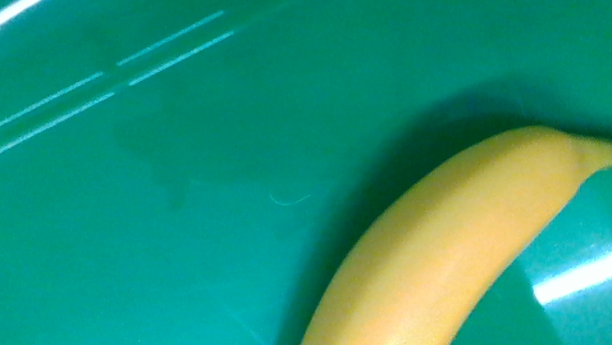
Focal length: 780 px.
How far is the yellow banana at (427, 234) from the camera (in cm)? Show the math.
Actual size ≈ 3.3 cm
Opposite edges: (395, 203), (484, 291)
Size in the image = √((484 - 395)² + (291 - 203)²) = 125 px
Depth = focal length · actual size / size in the image = 780 · 3.3 / 125 = 20.6 cm
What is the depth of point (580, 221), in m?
0.238
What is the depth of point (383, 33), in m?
0.230
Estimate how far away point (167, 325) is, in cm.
23.7
